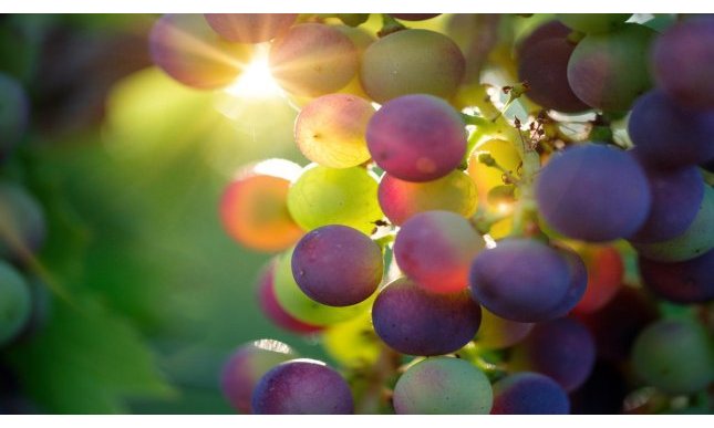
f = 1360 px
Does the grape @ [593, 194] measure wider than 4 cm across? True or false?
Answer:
False.
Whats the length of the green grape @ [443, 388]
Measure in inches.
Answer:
Roughly 0.6 in.
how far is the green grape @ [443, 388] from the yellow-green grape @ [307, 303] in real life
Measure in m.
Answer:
Roughly 0.035 m.
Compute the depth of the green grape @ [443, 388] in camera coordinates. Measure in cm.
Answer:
Roughly 21.5 cm.
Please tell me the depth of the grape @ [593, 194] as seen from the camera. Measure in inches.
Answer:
Roughly 7.4 in.
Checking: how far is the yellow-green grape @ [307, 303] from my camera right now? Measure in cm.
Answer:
Roughly 23.9 cm.
